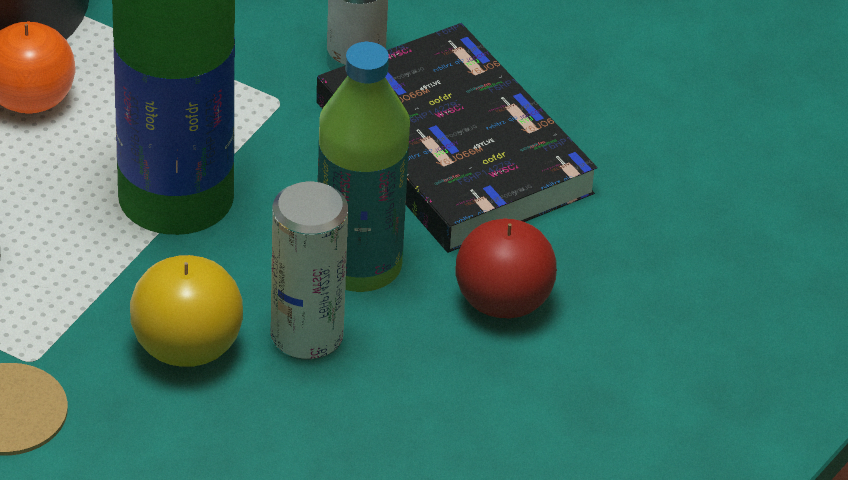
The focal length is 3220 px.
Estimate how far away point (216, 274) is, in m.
2.293
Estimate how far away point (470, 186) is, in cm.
243.3
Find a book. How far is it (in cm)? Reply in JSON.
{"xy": [474, 138], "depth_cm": 247.2}
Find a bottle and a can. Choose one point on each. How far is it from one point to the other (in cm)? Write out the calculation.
Bottle: at (367, 165), depth ≈ 229.8 cm
Can: at (308, 269), depth ≈ 226.5 cm
Gap across the image ≈ 8.4 cm
Depth gap = 229.8 − 226.5 = 3.3 cm
Distance = √(gap across the image² + depth gap²) = √(8.4² + 3.3²) = 9.0 cm
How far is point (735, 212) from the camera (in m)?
2.465
